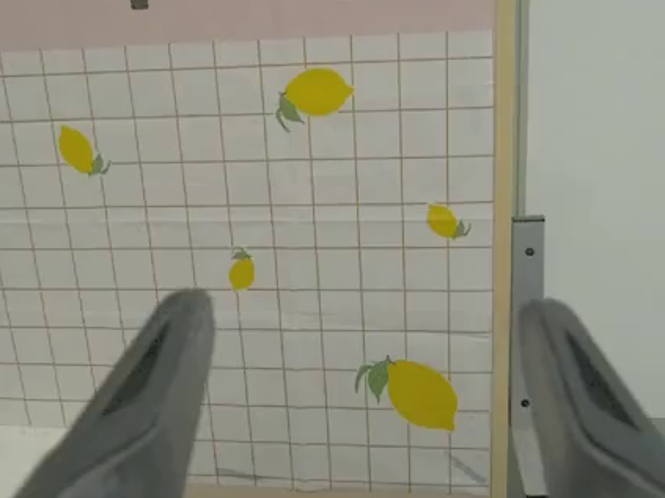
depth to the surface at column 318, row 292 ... 907 mm
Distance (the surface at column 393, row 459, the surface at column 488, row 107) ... 441 mm
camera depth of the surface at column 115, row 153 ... 895 mm
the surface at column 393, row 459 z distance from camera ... 955 mm
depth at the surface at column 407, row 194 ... 858 mm
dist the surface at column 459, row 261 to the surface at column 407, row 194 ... 97 mm
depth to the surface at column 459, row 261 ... 871 mm
